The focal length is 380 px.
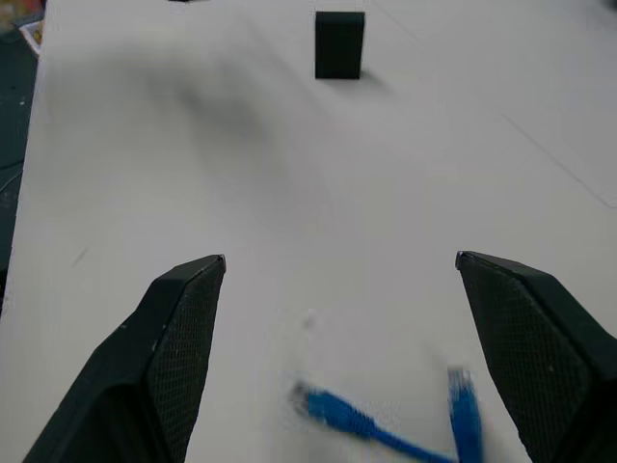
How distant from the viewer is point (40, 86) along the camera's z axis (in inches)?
14.47

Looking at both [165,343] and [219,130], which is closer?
[165,343]

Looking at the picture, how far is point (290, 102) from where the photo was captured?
0.34 m

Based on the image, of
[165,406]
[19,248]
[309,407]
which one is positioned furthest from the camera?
[19,248]

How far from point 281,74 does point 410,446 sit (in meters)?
0.33

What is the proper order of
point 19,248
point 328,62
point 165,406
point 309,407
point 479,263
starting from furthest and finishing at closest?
1. point 328,62
2. point 19,248
3. point 309,407
4. point 479,263
5. point 165,406

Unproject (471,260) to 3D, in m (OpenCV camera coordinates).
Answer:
(0.042, 0.008, 0.098)

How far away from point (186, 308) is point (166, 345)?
0.42 inches

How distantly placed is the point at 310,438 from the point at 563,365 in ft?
0.45

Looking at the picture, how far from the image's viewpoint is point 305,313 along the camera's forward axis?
8.25 inches

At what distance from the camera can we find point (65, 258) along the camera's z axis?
0.24 meters

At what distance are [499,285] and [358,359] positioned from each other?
12.5 cm

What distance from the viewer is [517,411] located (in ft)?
0.25

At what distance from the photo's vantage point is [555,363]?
0.06m

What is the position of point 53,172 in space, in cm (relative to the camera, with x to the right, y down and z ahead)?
(-20.0, -4.6, 29.7)

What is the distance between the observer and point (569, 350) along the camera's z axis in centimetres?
6.1

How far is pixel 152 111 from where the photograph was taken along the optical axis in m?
0.33

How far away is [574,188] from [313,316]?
0.22m

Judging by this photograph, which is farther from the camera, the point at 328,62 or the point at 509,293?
the point at 328,62

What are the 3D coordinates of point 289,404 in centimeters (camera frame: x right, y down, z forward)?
(-0.9, 8.2, 17.9)

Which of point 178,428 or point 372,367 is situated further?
point 372,367

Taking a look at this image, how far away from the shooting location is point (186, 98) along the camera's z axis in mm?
345
